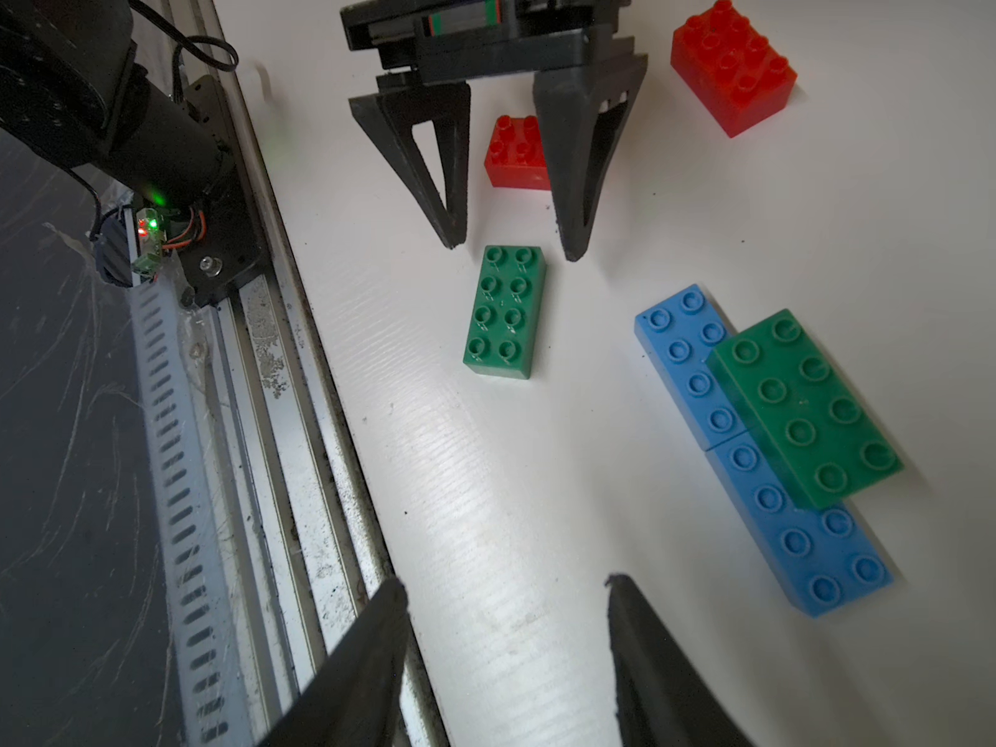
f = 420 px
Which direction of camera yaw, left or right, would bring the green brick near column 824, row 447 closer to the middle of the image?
right

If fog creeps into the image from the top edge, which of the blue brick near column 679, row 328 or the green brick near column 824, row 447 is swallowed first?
the blue brick

